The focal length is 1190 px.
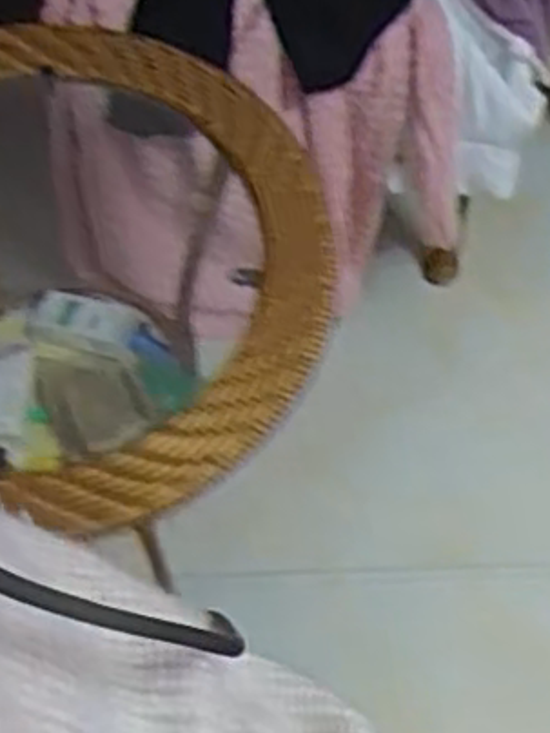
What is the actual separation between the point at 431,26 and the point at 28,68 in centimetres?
47.6

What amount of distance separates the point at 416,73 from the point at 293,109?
0.155 m

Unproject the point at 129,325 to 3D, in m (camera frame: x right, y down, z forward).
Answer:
(-0.173, -0.048, 1.410)

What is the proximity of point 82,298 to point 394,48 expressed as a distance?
474mm

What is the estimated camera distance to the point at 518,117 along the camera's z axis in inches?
58.28

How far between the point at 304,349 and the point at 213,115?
0.950 ft

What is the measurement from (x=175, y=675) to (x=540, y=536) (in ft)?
4.621

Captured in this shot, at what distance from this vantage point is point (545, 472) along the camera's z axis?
5.766 feet

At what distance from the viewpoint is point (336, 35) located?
5.294 ft

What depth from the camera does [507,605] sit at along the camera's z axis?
5.358 ft

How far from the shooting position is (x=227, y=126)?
47.89 inches

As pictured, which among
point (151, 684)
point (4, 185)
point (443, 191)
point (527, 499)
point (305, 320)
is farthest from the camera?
point (527, 499)

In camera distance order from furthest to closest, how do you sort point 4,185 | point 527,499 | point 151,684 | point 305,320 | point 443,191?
point 527,499, point 443,191, point 4,185, point 305,320, point 151,684

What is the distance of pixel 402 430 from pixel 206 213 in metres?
0.468

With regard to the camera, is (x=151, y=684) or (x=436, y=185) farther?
(x=436, y=185)

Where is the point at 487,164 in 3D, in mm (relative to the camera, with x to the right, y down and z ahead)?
(270, -257, 1536)

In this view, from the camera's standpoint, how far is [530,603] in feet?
5.360

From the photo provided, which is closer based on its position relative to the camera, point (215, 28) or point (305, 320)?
point (305, 320)

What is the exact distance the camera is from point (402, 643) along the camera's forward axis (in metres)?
1.629

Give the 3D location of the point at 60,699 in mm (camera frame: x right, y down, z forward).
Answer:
(-53, 83, 291)

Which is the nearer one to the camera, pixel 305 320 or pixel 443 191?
pixel 305 320

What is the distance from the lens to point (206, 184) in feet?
4.948

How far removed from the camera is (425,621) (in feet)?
5.338
